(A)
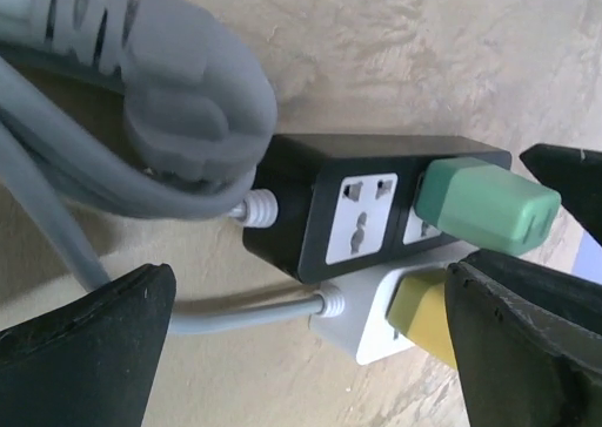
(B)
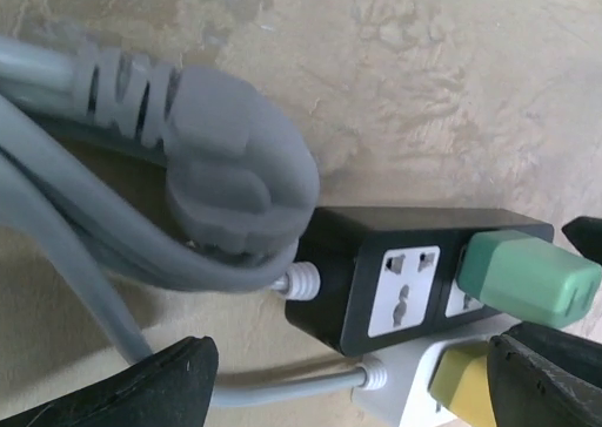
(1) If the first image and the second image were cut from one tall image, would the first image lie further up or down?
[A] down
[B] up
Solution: A
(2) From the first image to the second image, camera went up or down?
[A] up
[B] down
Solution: A
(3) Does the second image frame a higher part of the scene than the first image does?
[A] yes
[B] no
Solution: A
